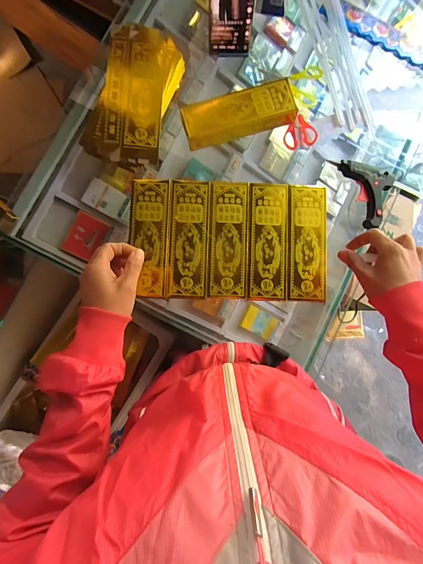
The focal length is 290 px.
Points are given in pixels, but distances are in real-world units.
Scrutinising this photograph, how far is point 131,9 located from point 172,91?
17.8 centimetres

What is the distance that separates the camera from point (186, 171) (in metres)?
0.61

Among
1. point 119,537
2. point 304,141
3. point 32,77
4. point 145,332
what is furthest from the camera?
point 32,77

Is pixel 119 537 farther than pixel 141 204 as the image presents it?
No

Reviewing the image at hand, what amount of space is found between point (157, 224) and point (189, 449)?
1.161 ft

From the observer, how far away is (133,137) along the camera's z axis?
0.50 metres

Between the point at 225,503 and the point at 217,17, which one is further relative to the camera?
the point at 217,17

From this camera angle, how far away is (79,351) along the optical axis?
1.056ft

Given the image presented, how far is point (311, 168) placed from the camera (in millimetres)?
703

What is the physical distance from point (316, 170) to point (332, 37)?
25.0cm

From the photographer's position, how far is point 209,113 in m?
0.50

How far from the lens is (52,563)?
167 millimetres

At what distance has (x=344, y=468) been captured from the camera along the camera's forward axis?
193 millimetres

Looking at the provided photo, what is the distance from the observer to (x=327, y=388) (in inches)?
52.51

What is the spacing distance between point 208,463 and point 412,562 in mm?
125

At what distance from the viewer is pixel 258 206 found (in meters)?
0.49

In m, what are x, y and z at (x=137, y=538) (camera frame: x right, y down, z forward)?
(-0.043, 0.150, 0.170)

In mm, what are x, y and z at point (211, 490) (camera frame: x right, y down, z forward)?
(0, 133, 187)

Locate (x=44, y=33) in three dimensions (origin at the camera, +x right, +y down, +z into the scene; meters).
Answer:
(-0.745, -1.107, 1.302)

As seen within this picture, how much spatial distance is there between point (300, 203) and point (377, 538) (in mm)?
430

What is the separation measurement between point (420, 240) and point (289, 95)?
1247 mm

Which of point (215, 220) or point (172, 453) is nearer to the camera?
point (172, 453)

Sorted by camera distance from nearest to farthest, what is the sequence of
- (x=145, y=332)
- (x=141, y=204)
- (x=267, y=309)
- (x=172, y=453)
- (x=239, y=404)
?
(x=172, y=453), (x=239, y=404), (x=141, y=204), (x=267, y=309), (x=145, y=332)
